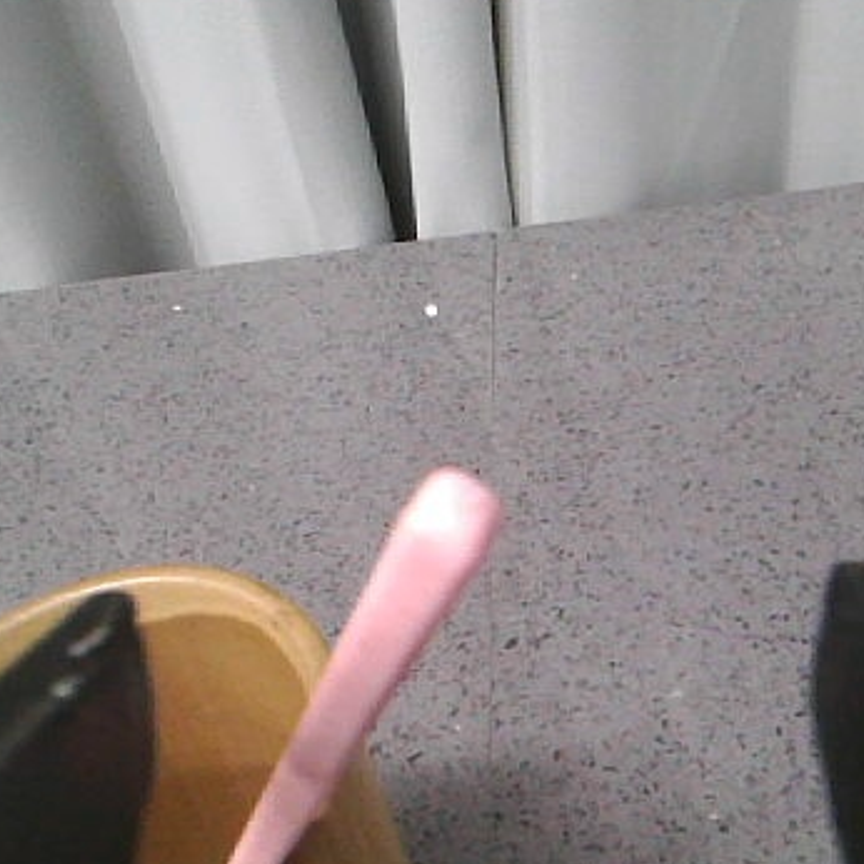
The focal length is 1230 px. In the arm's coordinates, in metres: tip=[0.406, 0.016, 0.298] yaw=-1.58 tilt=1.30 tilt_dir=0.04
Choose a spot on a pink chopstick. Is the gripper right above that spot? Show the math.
Pink chopstick: pixel (438, 543)
Going straight down, the gripper lands at: (503, 670)
Error right in the image: about -0.001 m
Error up in the image: about -0.003 m
Image right, in the arm's axes = (cos(yaw), sin(yaw)) = (cos(-1.58), sin(-1.58)) = (-0.009, -1.000)
Image up, in the arm's axes = (-sin(yaw), cos(yaw)) = (1.000, -0.009)
Move = error right * image right + error up * image up = -0.001 * (-0.009, -1.000) + (-0.003) * (1.000, -0.009) = (-0.003, 0.001) m
Goal = tip + move = (0.406, 0.016) + (-0.003, 0.001) = (0.403, 0.017) m
Distance to move = sqrt((-0.003)^2 + 0.001^2) = 0.003 m
Lined up (within 0.02 m)? 0.003 < 0.02, so yes
